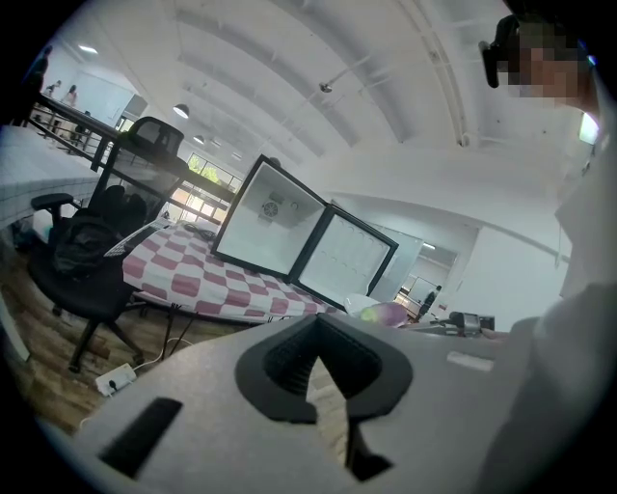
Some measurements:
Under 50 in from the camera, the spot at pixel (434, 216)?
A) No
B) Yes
A
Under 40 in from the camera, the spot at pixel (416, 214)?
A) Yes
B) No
B
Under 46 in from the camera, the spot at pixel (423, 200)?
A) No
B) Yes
A
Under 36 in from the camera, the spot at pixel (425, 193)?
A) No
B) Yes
A
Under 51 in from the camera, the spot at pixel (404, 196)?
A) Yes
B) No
B
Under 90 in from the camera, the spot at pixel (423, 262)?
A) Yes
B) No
B
